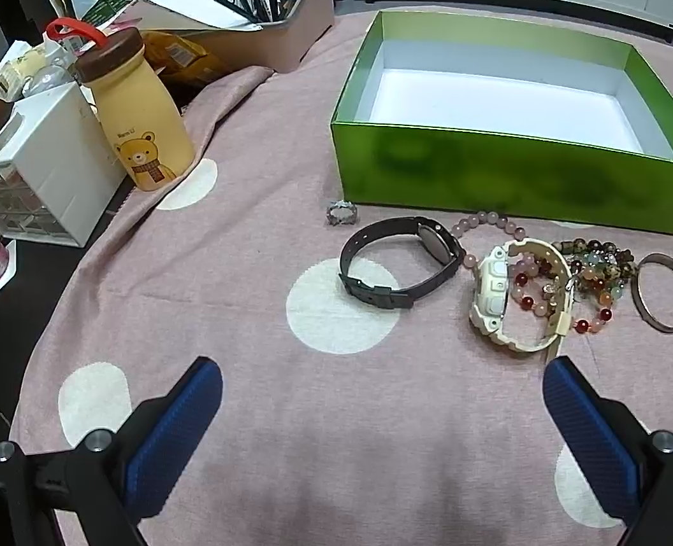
Q: distance camera the surface at (470, 7)
Roughly is fine. Spell it out.
A: Fifty-six inches.
Q: How much greater is the camera distance to the surface at (198, 267) than to the surface at (180, 447)? Roughly is fine. Spell it out.
A: Seven inches.
Q: Can you tell me which is farther away, the surface at (512, 441) or the surface at (283, 303)?
A: The surface at (283, 303).
Q: What's the 3D distance the surface at (180, 447) to the surface at (470, 7)? Roughly is fine. Spell it out.
A: Seventy-seven inches.
